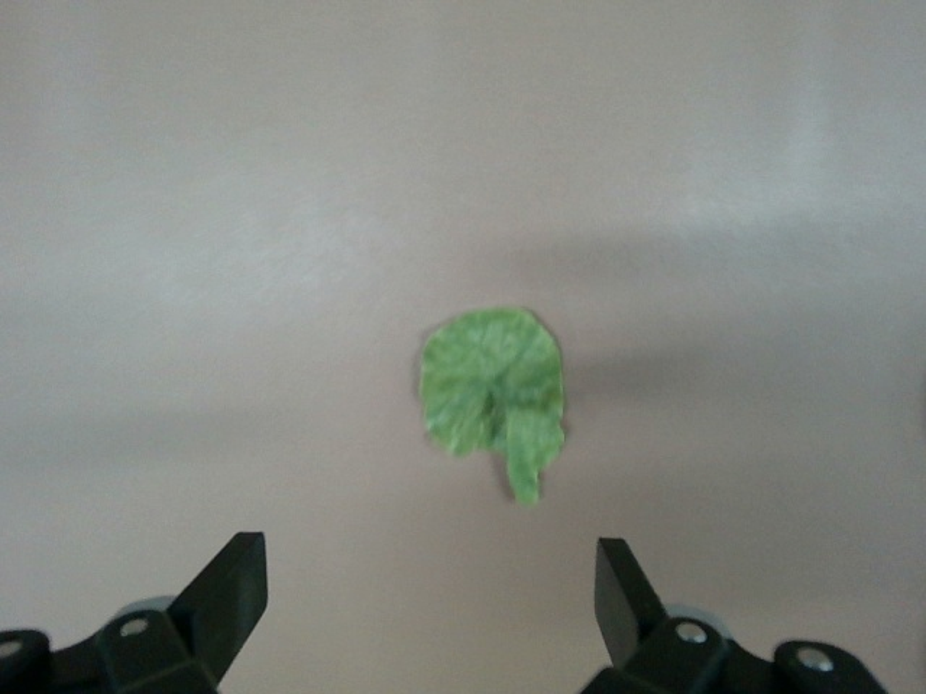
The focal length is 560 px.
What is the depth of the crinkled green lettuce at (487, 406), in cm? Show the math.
Actual size ≈ 10.0 cm
Edges: (425, 408), (562, 404)
Size in the image = sqrt((562 - 425)^2 + (408 - 404)^2) = 137 px
Distance from the camera = focal length * actual size / size in the image = 560 * 10.0 / 137 = 40.9 cm
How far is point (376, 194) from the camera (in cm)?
38.7
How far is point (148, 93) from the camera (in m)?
0.37
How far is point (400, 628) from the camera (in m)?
0.44
